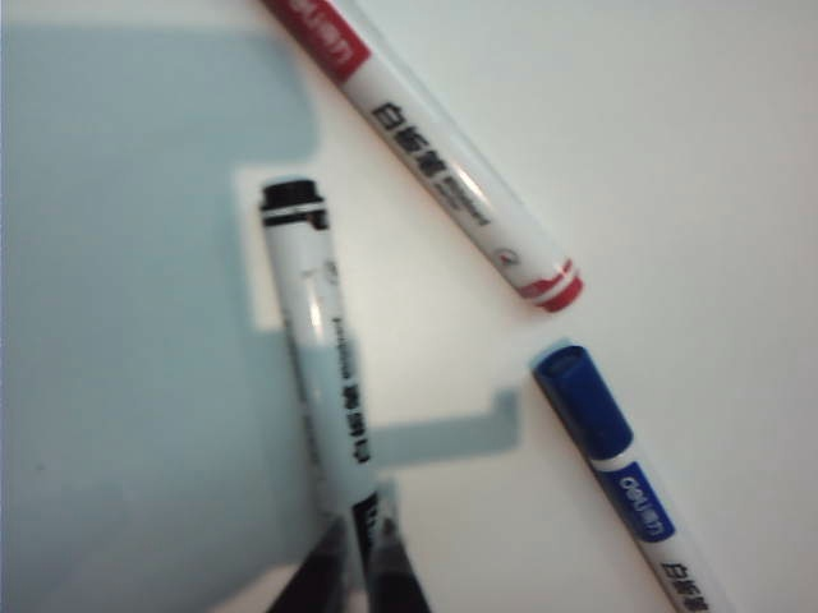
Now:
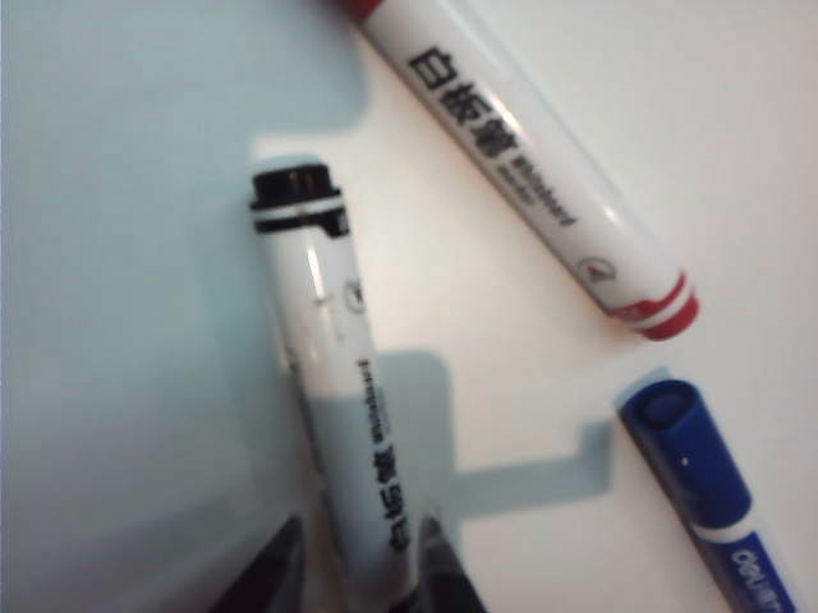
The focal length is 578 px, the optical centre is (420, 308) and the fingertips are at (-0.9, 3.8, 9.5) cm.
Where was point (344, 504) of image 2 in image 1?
[321, 424]
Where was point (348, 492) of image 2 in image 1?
[323, 415]
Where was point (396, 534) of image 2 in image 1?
[359, 449]
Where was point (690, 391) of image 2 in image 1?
[580, 350]
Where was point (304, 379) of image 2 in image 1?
[294, 331]
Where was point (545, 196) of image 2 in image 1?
[467, 204]
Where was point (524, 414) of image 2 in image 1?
[460, 372]
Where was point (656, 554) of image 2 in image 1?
[566, 487]
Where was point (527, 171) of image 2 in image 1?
[454, 186]
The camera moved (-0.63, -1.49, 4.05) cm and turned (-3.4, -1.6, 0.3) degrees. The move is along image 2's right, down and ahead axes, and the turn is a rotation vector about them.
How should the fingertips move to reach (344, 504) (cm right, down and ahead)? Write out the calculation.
Match in image 1: (321, 424)
Lens distortion: small
With the camera's turn undone = (321, 424) rotated by (3.4, 1.6, -0.3) degrees = (339, 389)
Disparity in y = 389 - 504 = -115 px
Pixels from centre = 389 - 308 = 81 px
Depth = (focal length * move down - pixels from centre * move ahead) / disparity = (578 * (-1.49) - 81 * 4.05) / (-115) = (-861.22 - 328.05) / (-115) = -1189.27 / (-115) = 10.3 cm
Right of the camera = (x - centre x) * depth / focal length = (344 - 420) * 10.3 / 578 = -1.4 cm
Down from the camera = (y - centre y) * depth / focal length = (504 - 308) * 10.3 / 578 = 3.5 cm
Offset = (right, down, depth) - fingertips = (-1.4, 3.5, 10.3) - (-0.9, 3.8, 9.5) = (-0.5, -0.3, 0.8) cm
Is that point where the fingertips would close? maybe
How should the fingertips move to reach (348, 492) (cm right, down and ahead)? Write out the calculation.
Match in image 1: (323, 415)
Lens distortion: small
With the camera's turn undone = (323, 415) rotated by (3.4, 1.6, -0.3) degrees = (341, 380)
Disparity in y = 380 - 492 = -112 px
Pixels from centre = 380 - 308 = 72 px
Depth = (focal length * move down - pixels from centre * move ahead) / disparity = (578 * (-1.49) - 72 * 4.05) / (-112) = (-861.22 - 291.6) / (-112) = -1152.82 / (-112) = 10.3 cm
Right of the camera = (x - centre x) * depth / focal length = (348 - 420) * 10.3 / 578 = -1.3 cm
Down from the camera = (y - centre y) * depth / focal length = (492 - 308) * 10.3 / 578 = 3.3 cm
Offset = (right, down, depth) - fingertips = (-1.3, 3.3, 10.3) - (-0.9, 3.8, 9.5) = (-0.4, -0.5, 0.8) cm
Is that point where the fingertips would close? maybe
